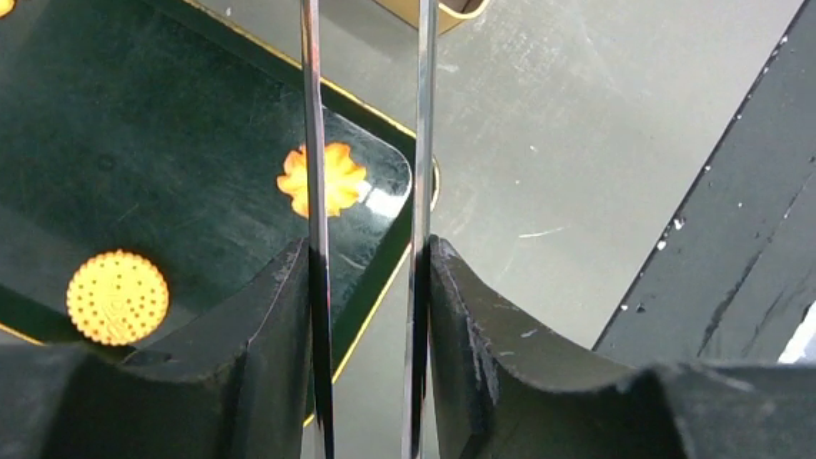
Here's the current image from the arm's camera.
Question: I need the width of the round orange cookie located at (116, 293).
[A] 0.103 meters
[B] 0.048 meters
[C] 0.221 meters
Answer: B

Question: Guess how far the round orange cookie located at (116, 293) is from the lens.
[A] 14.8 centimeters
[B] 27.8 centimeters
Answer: B

